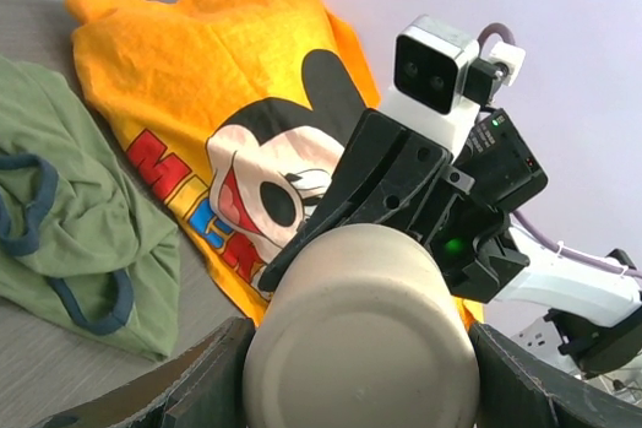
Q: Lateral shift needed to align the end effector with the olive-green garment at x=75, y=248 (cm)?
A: 26.5 centimeters to the left.
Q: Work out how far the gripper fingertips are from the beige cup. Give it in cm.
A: About 3.3 centimeters.
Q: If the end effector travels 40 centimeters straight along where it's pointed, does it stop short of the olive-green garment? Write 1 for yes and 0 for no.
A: 0
